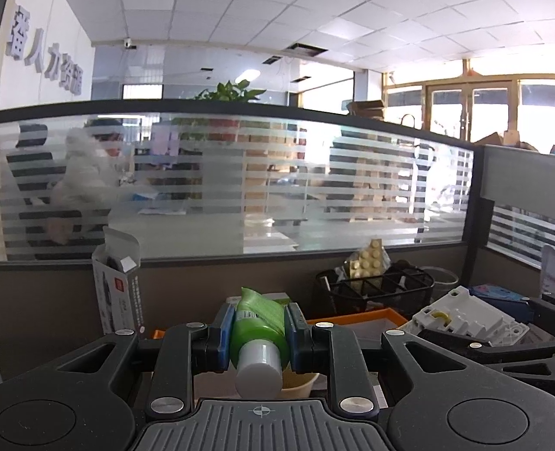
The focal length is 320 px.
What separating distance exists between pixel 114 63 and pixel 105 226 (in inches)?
187.94

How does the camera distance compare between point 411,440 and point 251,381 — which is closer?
point 411,440

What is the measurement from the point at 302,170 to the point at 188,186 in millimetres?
165

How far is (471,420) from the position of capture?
0.050 m

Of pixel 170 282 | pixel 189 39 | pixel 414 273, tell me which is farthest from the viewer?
pixel 189 39

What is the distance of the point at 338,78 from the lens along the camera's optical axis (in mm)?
5261

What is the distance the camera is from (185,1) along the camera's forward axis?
9.008 feet

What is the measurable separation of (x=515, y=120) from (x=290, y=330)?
4.411 metres

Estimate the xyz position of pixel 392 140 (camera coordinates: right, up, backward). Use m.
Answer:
(0.194, 0.142, -0.506)

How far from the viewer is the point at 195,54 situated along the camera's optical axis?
4.353 metres

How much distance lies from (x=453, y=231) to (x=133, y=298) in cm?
61.2

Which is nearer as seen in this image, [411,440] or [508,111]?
[411,440]

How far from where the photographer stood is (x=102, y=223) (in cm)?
38.4

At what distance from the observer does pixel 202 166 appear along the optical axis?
0.414 meters

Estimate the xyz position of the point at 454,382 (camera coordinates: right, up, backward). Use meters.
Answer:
(0.044, -0.038, -0.063)

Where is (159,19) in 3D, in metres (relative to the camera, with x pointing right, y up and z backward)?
(-1.411, 2.531, -3.177)

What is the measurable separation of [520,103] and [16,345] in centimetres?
467.6

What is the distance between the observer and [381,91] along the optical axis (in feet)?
17.372

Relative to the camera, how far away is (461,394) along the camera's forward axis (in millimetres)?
59

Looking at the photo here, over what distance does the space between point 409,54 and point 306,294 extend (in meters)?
4.825

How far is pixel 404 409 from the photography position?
0.187 feet

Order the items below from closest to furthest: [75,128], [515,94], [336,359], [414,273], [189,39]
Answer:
1. [336,359]
2. [75,128]
3. [414,273]
4. [515,94]
5. [189,39]

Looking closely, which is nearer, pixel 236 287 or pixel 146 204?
pixel 146 204
